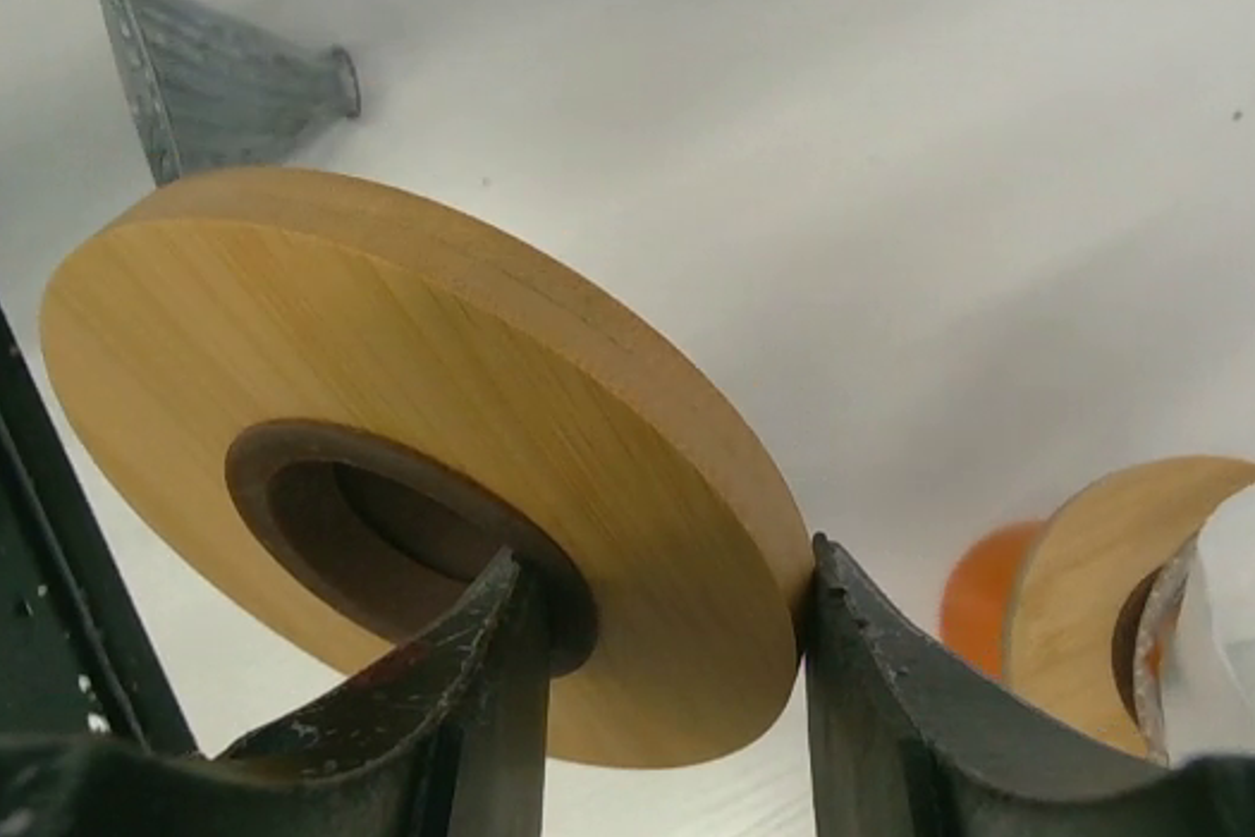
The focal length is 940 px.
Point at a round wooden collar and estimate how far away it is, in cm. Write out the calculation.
Pixel: (340, 388)
Edges: (79, 249), (794, 669)
Apparent size = sqrt((794 - 79)^2 + (669 - 249)^2) = 829 px
Real size: about 10.4 cm
Depth = focal length * real size / apparent size = 940 * 10.4 / 829 = 11.8 cm
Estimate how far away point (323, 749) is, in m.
0.070
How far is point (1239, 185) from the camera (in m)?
0.438
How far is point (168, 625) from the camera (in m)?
0.402
